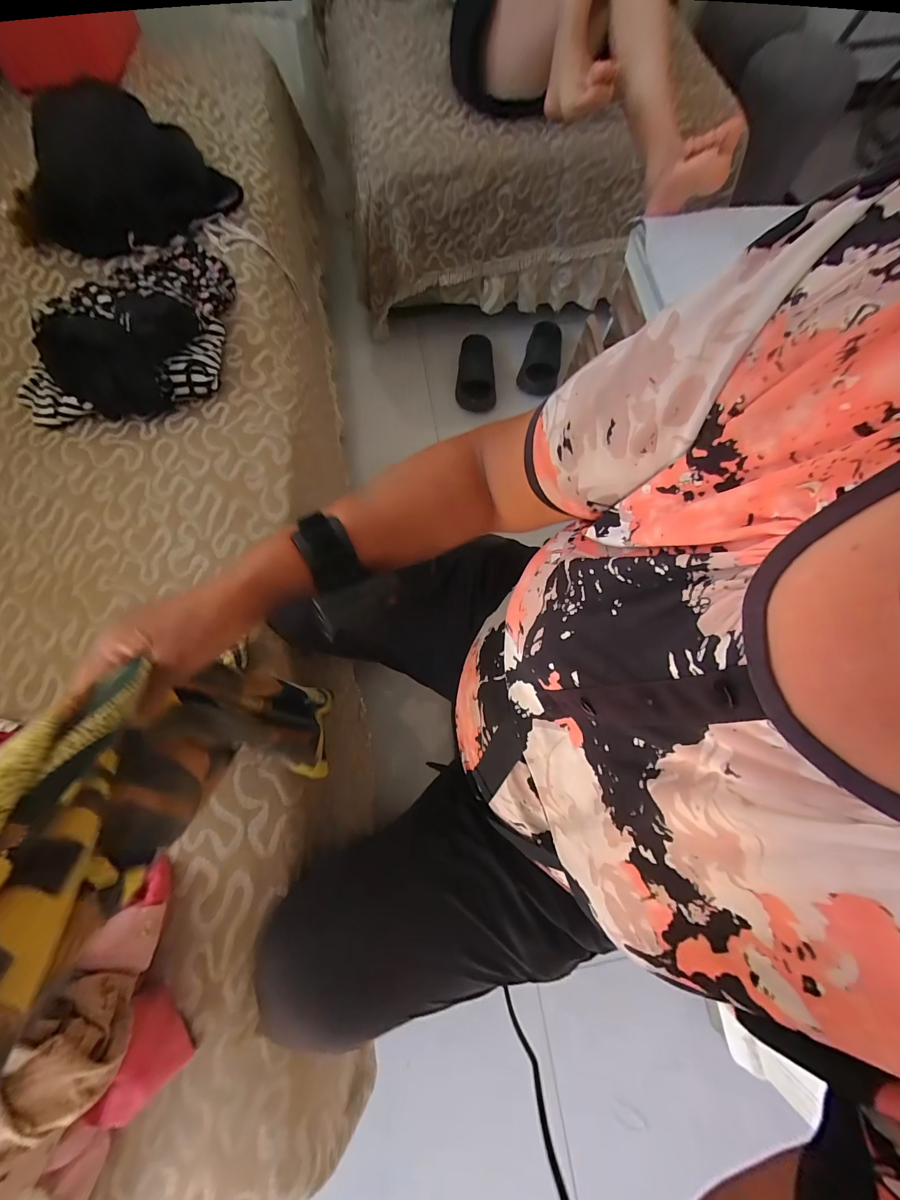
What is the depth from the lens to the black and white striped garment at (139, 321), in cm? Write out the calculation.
Edge pixels: (18, 388), (233, 302)
Actual span across the view ≈ 34.5 cm
Span in pixels = √((233 − 18)² + (388 − 302)²) = 232 px
Focal length ≈ 390 px
Distance from the camera = focal length × actual span ÷ span in pixels = 390 × 34.5 ÷ 232 = 58.0 cm
